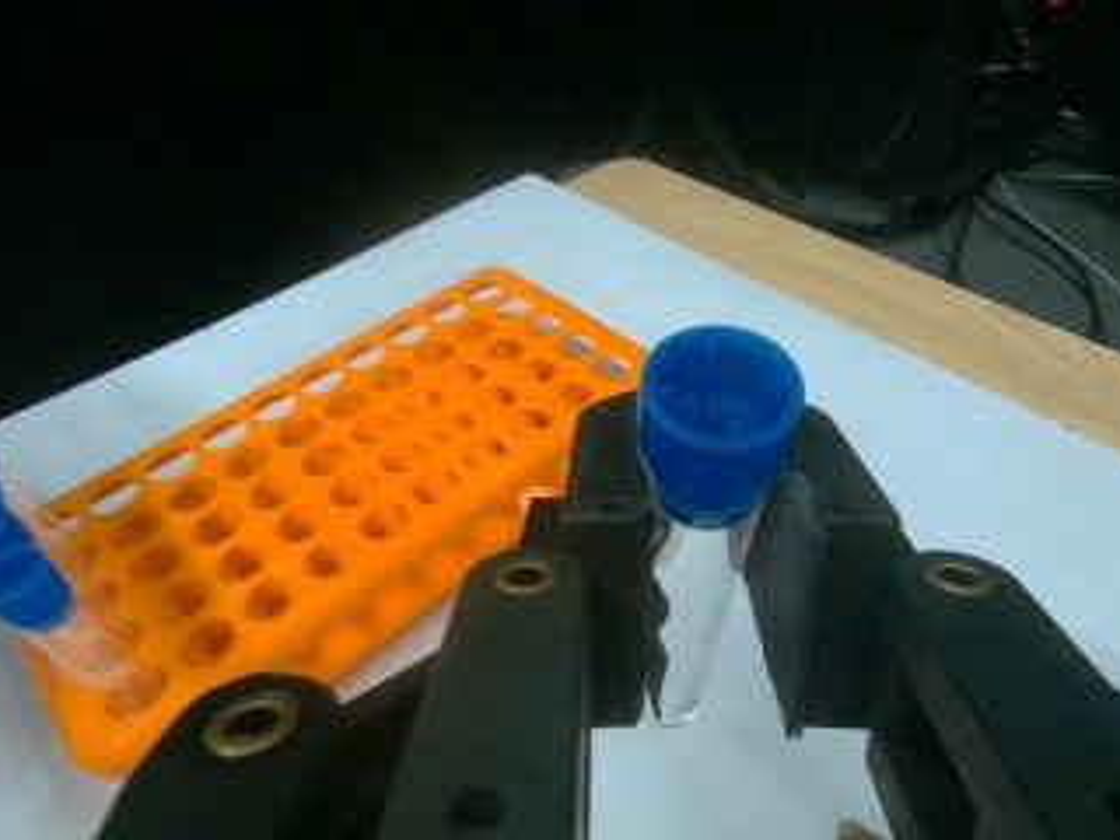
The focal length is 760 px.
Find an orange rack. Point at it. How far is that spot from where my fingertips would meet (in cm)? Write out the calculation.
Where the fingertips would meet: pixel (681, 463), depth ≈ 11.2 cm
Orange rack: pixel (299, 519), depth ≈ 28.1 cm
Ahead = object depth - fingertip depth = 28.1 - 11.2 = 16.9 cm
Right of the fingertips ≈ -12.8 cm
Down from the fingertips ≈ 3.1 cm
Total distance = √(ahead² + right² + down²) = √(16.9² + (-12.8)² + 3.1²) = 21.4 cm
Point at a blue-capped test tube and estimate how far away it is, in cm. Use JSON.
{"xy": [722, 379], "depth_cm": 8.3}
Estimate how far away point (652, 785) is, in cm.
24.7
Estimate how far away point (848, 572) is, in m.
0.07
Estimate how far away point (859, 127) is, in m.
1.44
